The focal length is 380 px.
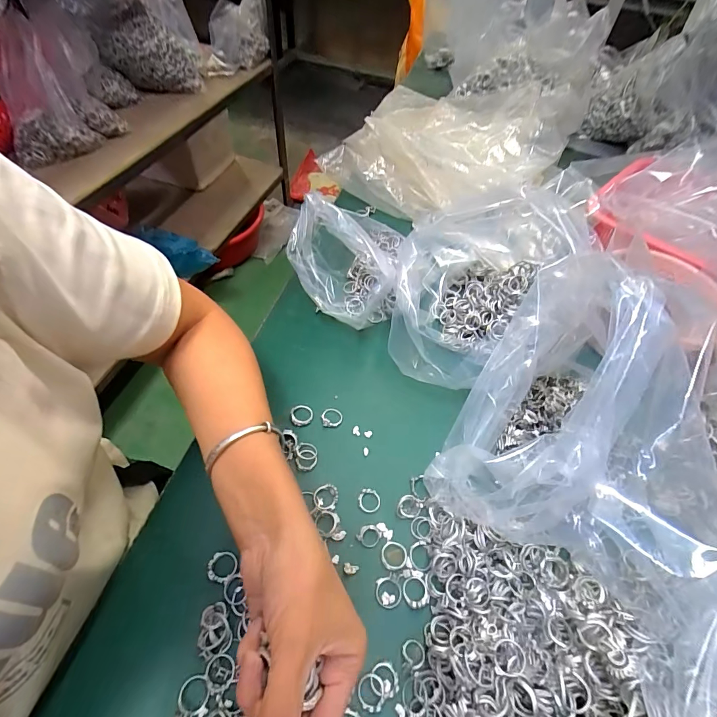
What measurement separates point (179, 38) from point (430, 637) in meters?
1.515

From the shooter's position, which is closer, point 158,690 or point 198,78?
point 158,690

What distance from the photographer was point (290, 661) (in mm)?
185

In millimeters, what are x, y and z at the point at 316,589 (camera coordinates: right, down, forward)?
(-22, 123, 203)

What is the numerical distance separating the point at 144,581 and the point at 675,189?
2.589 ft

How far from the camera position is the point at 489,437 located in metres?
0.357

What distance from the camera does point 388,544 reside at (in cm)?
32.9

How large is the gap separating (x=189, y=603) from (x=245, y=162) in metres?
1.552

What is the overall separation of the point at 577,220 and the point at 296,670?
0.606 meters

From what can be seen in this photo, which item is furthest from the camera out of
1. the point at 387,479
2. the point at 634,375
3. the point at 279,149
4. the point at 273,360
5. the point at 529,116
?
the point at 279,149

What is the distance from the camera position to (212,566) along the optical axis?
302mm

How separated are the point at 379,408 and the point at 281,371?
0.394 ft

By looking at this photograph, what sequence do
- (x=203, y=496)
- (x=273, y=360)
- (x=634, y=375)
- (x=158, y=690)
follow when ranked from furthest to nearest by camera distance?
(x=273, y=360) → (x=203, y=496) → (x=158, y=690) → (x=634, y=375)

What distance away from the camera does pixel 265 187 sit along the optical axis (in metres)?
1.399

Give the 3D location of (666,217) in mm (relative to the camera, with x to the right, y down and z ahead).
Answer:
(426, -196, 529)

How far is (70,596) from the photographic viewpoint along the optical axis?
22.2 cm

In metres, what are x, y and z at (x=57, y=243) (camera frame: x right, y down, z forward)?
(-0.164, -0.063, 0.208)

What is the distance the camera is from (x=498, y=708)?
249 millimetres

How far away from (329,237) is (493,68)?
58.1 centimetres

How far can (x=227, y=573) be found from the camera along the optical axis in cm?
30.2

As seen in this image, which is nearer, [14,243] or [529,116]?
[14,243]

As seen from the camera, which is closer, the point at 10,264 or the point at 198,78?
the point at 10,264

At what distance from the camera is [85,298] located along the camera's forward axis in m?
0.227
